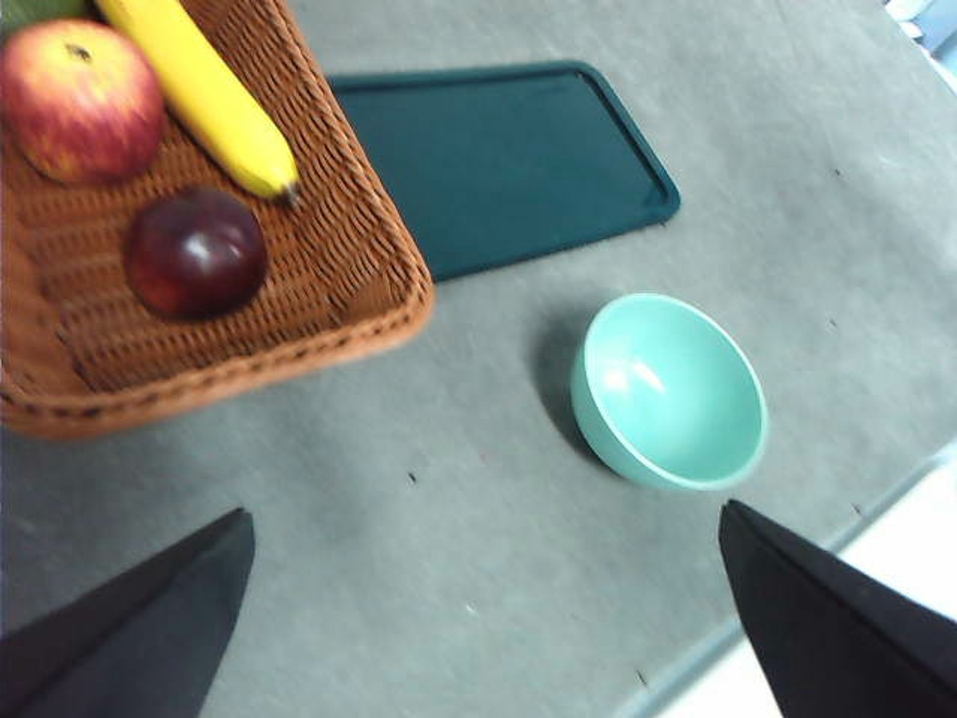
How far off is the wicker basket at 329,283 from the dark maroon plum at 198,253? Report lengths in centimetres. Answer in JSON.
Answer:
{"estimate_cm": 9.0}
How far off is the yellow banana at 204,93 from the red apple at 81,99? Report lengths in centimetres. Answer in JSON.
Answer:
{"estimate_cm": 6.8}
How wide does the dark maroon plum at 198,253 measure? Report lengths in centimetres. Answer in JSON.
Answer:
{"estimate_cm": 6.3}
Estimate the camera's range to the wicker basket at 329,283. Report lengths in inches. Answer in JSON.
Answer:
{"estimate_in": 14.9}
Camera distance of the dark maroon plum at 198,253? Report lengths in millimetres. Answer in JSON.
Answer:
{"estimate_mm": 298}
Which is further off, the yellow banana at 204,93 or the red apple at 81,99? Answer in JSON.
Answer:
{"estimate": "yellow banana"}
